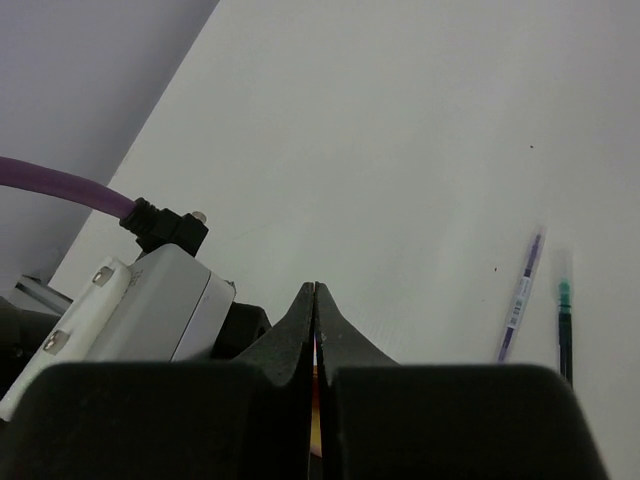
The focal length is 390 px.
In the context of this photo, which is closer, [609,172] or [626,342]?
[626,342]

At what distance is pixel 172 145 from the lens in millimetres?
566

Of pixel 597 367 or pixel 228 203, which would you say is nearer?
pixel 597 367

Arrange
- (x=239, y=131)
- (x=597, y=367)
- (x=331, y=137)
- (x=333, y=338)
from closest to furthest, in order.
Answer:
1. (x=333, y=338)
2. (x=597, y=367)
3. (x=331, y=137)
4. (x=239, y=131)

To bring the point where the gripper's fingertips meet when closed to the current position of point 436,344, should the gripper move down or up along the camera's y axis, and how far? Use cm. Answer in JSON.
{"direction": "down", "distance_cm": 7.4}

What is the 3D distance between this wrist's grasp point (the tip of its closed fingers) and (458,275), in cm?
26.2

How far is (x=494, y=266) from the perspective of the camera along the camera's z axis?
1.198ft

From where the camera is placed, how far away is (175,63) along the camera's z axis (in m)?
0.690

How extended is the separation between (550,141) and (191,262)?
0.408 m

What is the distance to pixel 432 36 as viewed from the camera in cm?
48.9

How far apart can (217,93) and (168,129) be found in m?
0.091

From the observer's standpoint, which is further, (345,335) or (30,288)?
(30,288)

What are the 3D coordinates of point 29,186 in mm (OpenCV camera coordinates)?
(-74, -14, 99)

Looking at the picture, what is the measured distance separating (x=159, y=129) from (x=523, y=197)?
504mm

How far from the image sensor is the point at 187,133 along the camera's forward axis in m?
0.564

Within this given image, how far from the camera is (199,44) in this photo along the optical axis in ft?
2.084

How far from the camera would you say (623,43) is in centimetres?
40.6

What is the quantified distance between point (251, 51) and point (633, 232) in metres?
0.531

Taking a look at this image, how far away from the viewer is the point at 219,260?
18.34 inches

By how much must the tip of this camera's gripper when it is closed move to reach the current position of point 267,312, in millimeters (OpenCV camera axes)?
(-53, 56, 272)

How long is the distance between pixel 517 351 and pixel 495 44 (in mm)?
350

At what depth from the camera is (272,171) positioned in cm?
49.0

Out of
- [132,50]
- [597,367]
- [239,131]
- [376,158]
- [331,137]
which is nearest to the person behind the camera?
[597,367]

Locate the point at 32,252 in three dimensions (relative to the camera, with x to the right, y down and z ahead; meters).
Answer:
(-0.421, 0.017, 0.570)

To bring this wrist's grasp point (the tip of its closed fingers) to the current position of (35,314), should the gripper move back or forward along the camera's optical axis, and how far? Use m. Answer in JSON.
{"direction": "forward", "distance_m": 0.039}

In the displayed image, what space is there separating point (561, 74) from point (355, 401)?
0.499 meters

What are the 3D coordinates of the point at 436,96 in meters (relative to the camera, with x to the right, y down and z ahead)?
(0.138, -0.169, 0.454)
